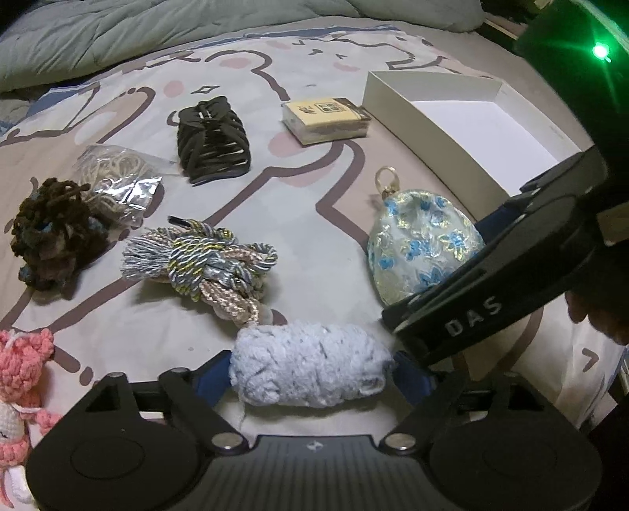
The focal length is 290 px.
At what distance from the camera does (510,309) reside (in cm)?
7.8

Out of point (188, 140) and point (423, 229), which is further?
point (188, 140)

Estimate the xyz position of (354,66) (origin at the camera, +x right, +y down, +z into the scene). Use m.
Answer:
(0.064, -0.349, 0.364)

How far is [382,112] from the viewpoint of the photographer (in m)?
0.28

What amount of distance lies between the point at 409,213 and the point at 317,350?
0.378ft

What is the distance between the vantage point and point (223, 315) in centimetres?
15.9

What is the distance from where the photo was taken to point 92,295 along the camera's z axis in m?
0.17

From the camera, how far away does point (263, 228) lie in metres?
0.20

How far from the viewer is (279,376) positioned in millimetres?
122

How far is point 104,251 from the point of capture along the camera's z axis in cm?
18.6

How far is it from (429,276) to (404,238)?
0.03 m

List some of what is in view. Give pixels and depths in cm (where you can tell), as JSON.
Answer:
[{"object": "pale yarn roll", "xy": [311, 370], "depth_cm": 12.3}, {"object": "bed", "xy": [315, 220], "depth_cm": 21.2}, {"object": "white box", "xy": [429, 114]}]

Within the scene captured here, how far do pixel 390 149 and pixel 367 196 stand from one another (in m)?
0.08

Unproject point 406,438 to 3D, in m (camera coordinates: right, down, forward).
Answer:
(0.022, 0.036, 0.061)

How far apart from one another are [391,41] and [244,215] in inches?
22.33

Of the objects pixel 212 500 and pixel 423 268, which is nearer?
pixel 212 500

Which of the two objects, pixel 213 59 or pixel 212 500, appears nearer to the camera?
pixel 212 500

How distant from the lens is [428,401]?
7.8 centimetres
